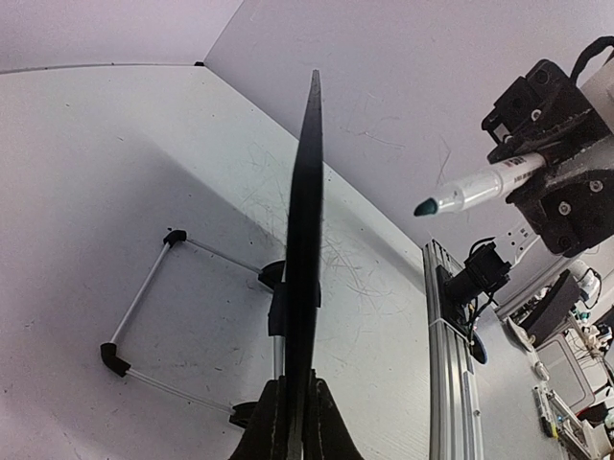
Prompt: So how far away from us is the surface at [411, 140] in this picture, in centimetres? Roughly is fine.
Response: About 69 centimetres.

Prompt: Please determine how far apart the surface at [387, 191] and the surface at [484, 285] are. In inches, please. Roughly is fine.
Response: Around 12 inches, point to point.

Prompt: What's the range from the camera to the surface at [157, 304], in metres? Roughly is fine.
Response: That's 0.24 metres.

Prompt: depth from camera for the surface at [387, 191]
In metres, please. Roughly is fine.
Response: Estimated at 0.75 metres.

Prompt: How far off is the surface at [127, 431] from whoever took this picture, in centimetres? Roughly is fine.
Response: About 16 centimetres.

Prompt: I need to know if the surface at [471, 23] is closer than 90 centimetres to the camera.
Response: Yes

